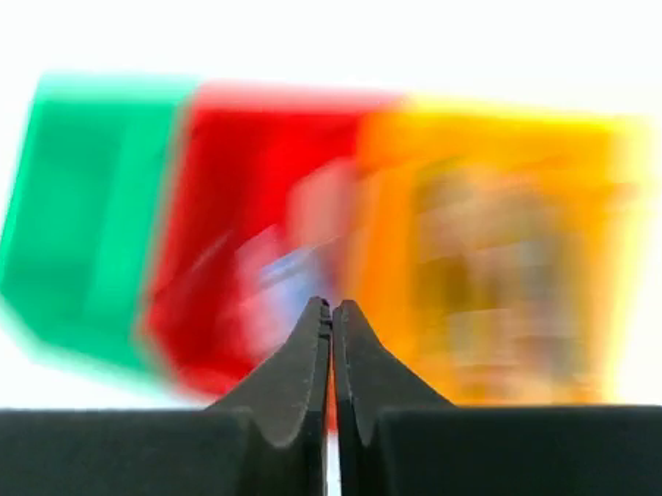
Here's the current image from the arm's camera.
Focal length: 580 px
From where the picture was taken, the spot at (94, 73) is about 449 mm away.
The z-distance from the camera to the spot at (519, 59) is 334 mm.
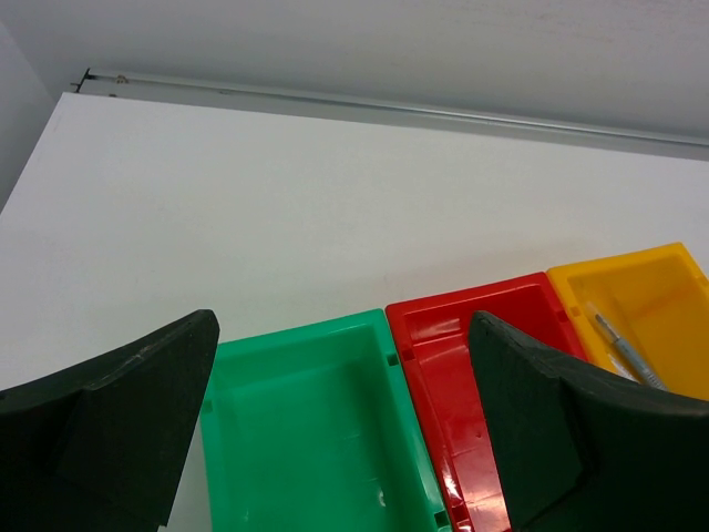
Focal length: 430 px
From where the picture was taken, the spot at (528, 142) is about 462 mm away.
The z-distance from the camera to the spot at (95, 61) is 492 mm.
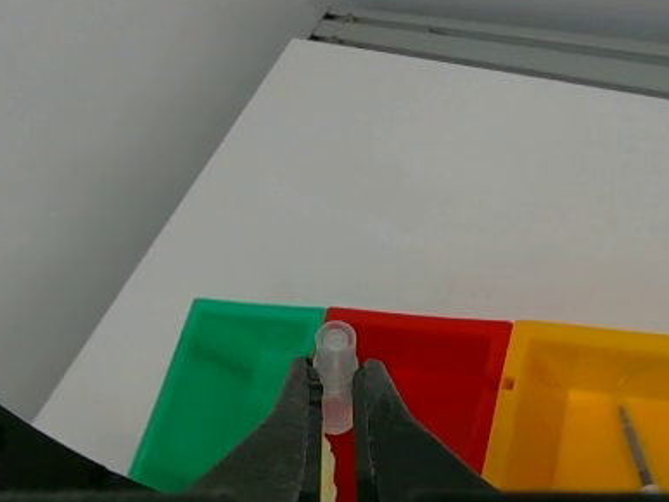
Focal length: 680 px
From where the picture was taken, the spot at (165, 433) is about 451 mm away.
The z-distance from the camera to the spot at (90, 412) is 618 mm.
